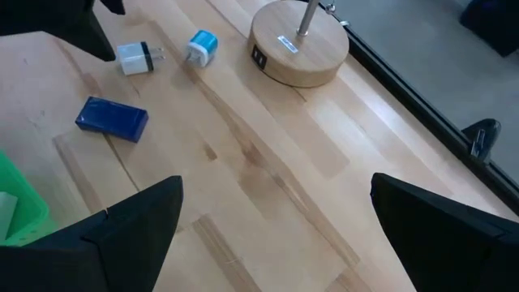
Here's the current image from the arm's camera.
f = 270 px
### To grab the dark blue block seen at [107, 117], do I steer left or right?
left

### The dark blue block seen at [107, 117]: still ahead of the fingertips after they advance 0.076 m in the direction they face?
yes

